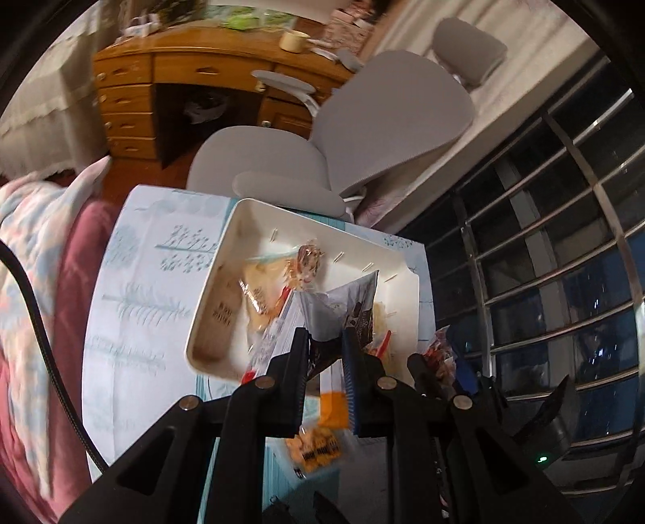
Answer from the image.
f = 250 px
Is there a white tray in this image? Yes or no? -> Yes.
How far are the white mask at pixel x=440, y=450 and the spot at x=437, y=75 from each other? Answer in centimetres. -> Not visible.
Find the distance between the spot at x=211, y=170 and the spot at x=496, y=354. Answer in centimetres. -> 95.1 centimetres.
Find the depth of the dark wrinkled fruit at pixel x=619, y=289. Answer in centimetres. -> Not visible.
